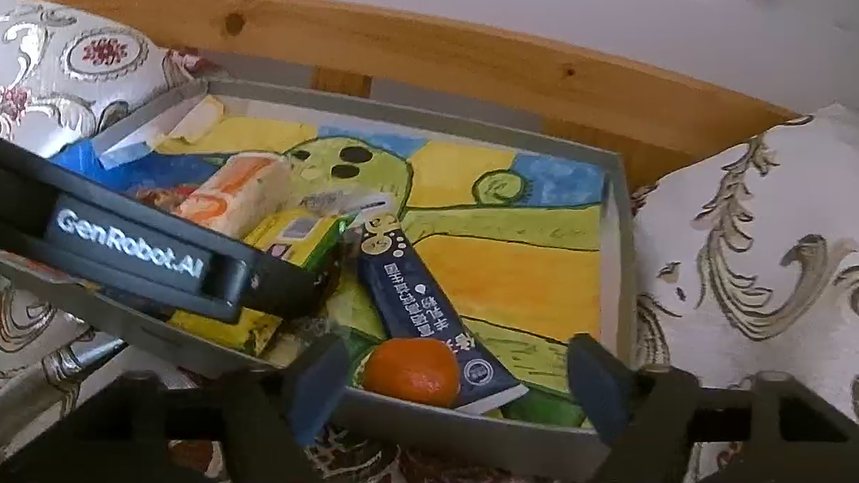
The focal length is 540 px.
Tip to tip, the orange fruit at <409, 370> measures about 3.3 cm.
The distance from the camera to the shiny white floral-patterned cloth at <822, 250> is 19.5 cm.
Measured from the camera, the farther of the orange fruit at <409, 370> and the dark blue packet at <413, 305> is the dark blue packet.
